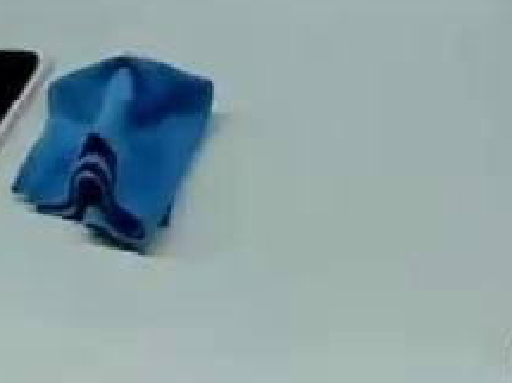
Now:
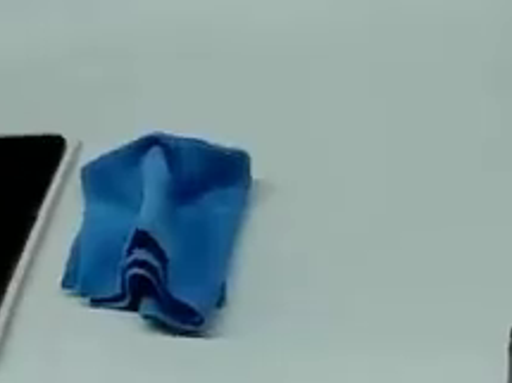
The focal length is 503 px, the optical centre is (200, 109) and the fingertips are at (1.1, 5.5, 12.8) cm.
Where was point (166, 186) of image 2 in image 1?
[128, 105]
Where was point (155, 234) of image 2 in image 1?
[109, 141]
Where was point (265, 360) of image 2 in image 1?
[203, 284]
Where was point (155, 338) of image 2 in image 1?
[97, 251]
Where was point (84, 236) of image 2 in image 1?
[41, 146]
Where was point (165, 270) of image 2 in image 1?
[113, 174]
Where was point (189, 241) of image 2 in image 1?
[142, 161]
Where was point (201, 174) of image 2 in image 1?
[163, 97]
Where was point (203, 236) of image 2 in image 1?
[157, 157]
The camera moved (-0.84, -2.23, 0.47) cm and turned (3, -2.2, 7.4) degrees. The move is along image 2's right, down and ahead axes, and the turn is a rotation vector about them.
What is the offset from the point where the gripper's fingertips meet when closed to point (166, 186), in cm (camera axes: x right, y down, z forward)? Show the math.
Same point in image 1: (128, 105)
Lens distortion: small
Without the rotation = (128, 105) rotated by (-3, 2.2, -7.4) degrees = (149, 139)
Shift in y = 139 - 186 = -47 px
Pixels from centre = 139 - 109 = 30 px
Depth = (focal length * move down - pixels from centre * move ahead) / shift = (503 * (-2.23) - 30 * 0.47) / (-47) = (-1121.69 - 14.1) / (-47) = -1135.79 / (-47) = 24.2 cm
Right of the camera = (x - centre x) * depth / focal length = (166 - 200) * 24.2 / 503 = -1.6 cm
Down from the camera = (y - centre y) * depth / focal length = (186 - 109) * 24.2 / 503 = 3.7 cm
From the fingertips = (right, down, depth) - fingertips = (-1.6, 3.7, 24.2) - (1.1, 5.5, 12.8) = (-2.7, -1.8, 11.4) cm
Between the fingers? no
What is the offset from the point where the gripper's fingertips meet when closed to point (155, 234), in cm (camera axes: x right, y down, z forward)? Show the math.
Same point in image 1: (109, 141)
Lens distortion: small
Without the rotation = (109, 141) rotated by (-3, 2.2, -7.4) degrees = (135, 177)
Shift in y = 177 - 234 = -57 px
Pixels from centre = 177 - 109 = 68 px
Depth = (focal length * move down - pixels from centre * move ahead) / shift = (503 * (-2.23) - 68 * 0.47) / (-57) = (-1121.69 - 31.96) / (-57) = -1153.65 / (-57) = 20.2 cm
Right of the camera = (x - centre x) * depth / focal length = (155 - 200) * 20.2 / 503 = -1.8 cm
Down from the camera = (y - centre y) * depth / focal length = (234 - 109) * 20.2 / 503 = 5.0 cm
From the fingertips = (right, down, depth) - fingertips = (-1.8, 5.0, 20.2) - (1.1, 5.5, 12.8) = (-2.9, -0.5, 7.4) cm
Between the fingers? no
